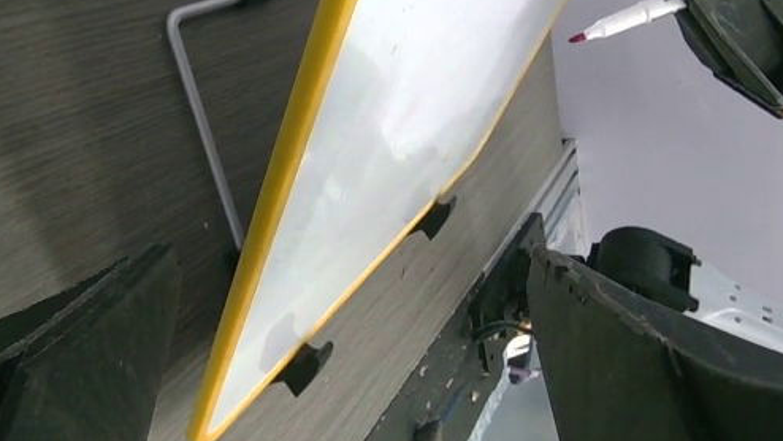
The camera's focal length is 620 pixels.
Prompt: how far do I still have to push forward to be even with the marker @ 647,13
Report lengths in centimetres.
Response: 14.8 cm

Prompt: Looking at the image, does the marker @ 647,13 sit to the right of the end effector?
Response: yep

